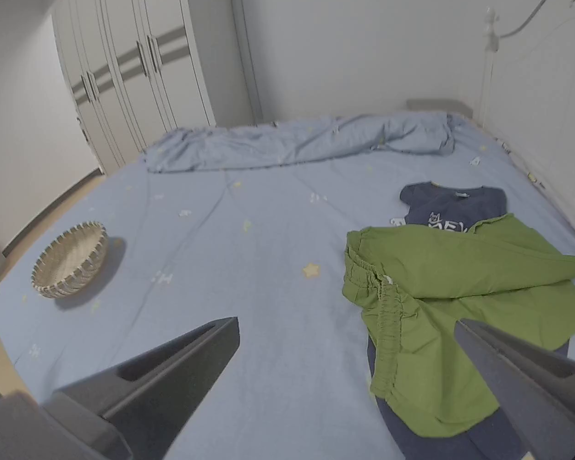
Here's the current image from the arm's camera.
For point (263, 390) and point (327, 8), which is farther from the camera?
Point (327, 8) is farther.

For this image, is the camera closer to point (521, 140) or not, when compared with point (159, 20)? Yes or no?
yes

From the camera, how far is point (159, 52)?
Around 1186 mm.

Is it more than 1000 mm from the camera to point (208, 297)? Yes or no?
no

